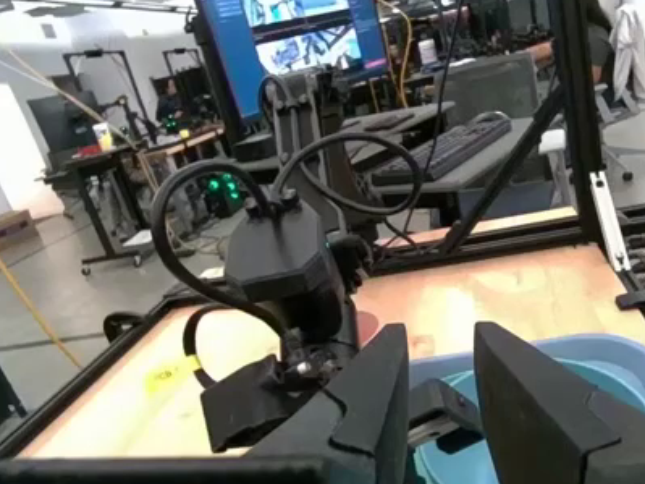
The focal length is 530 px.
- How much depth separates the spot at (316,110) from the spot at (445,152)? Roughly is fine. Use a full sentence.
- Taking the spot at (316,110) as the reference, the spot at (445,152) is farther away by 0.6 m.
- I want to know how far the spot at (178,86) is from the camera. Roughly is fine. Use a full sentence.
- In camera coordinates, the spot at (178,86) has a depth of 5.5 m.
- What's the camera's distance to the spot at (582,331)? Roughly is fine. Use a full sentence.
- In this image, the depth of the spot at (582,331) is roughly 0.6 m.
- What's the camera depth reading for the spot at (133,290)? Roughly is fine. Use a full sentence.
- The spot at (133,290) is at a depth of 4.2 m.
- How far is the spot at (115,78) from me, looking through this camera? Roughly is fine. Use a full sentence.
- The spot at (115,78) lies at roughly 5.5 m from the camera.
